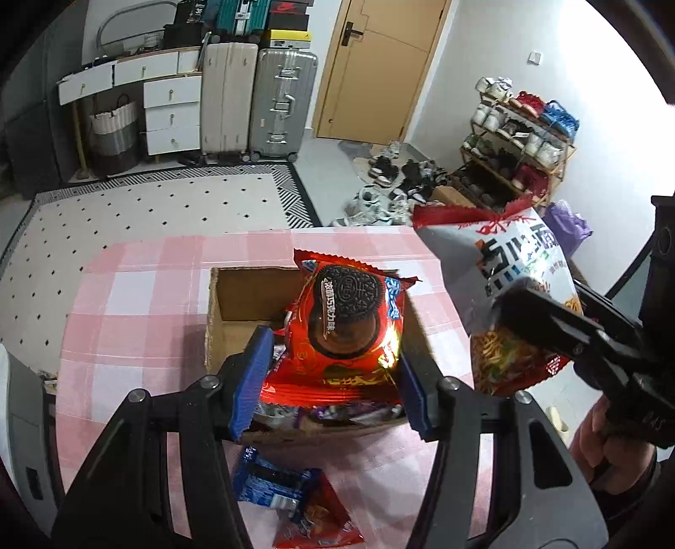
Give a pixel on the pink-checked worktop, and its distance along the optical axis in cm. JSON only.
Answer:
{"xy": [139, 296], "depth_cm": 35.2}

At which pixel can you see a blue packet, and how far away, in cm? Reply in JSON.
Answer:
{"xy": [270, 482], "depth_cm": 21.5}

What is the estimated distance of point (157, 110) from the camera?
4.370 ft

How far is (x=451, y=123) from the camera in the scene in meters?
2.111

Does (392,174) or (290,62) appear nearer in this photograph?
(290,62)

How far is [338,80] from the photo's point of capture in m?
2.106

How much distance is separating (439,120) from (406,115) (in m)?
0.440

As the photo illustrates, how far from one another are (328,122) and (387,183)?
1.032 m

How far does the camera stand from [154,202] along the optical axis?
55.56 inches

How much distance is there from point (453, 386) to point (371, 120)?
2.936 metres

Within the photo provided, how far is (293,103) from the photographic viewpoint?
5.674 ft

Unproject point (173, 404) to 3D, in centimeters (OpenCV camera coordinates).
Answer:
(-5.1, 4.5, 6.3)

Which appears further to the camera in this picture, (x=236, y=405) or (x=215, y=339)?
(x=215, y=339)

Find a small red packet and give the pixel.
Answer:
[321, 524]

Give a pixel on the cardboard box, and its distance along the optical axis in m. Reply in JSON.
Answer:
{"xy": [236, 296], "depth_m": 0.321}

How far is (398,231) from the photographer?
25.68 inches

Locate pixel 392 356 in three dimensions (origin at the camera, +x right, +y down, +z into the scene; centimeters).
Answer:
(2.4, 3.6, 9.6)

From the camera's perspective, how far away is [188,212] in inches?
56.71

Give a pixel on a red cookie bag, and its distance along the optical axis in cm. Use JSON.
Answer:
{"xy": [346, 330], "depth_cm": 9.7}

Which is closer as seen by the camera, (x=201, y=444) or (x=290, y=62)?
(x=201, y=444)

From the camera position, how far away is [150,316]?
1.103 ft

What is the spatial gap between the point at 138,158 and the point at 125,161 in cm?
14.4
